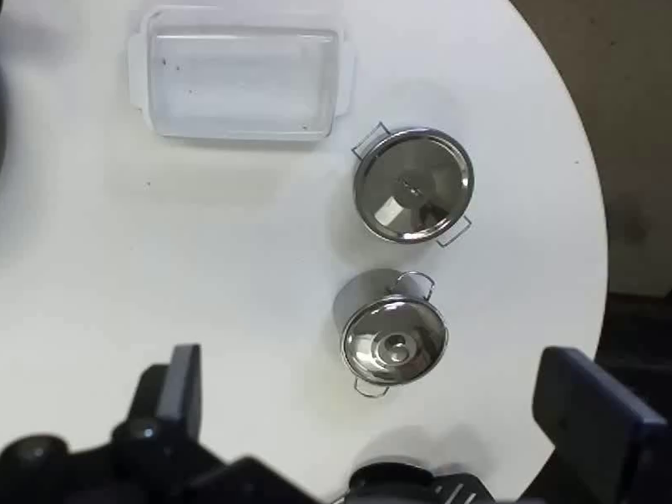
Judging by the image, how wide do you think the lid located at (x=415, y=170) is? -> 9.6 cm
Camera-to-lid located at (x=415, y=170) range? -> 50.7 cm
